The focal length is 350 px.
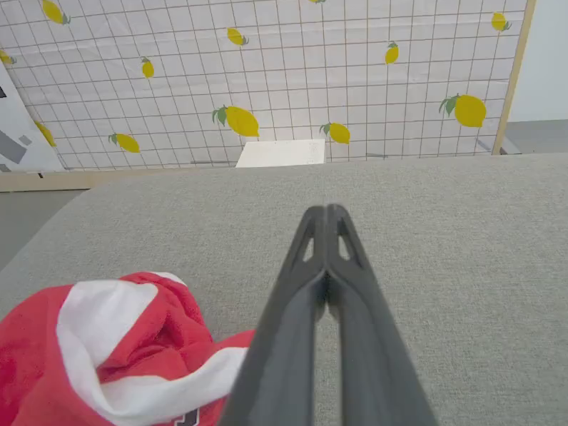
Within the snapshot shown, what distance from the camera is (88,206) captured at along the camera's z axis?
45.1cm

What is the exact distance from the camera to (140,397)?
16.3 cm

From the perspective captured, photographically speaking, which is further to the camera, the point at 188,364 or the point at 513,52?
the point at 513,52

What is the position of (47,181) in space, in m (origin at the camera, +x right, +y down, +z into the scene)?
(-0.749, -0.101, 1.146)

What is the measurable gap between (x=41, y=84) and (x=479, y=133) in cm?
115.2

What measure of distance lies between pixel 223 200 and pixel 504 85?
77.3 centimetres

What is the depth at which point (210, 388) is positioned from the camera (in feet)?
0.591

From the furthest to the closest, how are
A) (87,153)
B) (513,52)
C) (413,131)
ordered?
(87,153) → (413,131) → (513,52)

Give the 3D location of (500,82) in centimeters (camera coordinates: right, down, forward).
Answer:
(52.1, -31.6, 78.3)

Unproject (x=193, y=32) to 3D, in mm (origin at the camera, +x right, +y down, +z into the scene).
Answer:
(-210, -419, 797)

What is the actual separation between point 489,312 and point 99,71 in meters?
0.983

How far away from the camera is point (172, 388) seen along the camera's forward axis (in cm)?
16.9

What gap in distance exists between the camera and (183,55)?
2.735 feet

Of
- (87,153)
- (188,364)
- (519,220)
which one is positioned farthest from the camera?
(87,153)

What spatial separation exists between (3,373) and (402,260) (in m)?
0.258

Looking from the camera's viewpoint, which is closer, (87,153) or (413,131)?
(413,131)

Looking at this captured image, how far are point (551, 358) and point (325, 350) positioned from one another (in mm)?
142

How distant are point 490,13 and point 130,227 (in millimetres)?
821

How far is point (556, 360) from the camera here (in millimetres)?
205

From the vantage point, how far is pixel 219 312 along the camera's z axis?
0.276 meters

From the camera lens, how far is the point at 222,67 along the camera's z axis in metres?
0.844

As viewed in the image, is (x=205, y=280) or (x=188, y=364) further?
(x=205, y=280)

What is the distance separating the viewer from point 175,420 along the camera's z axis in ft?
0.584
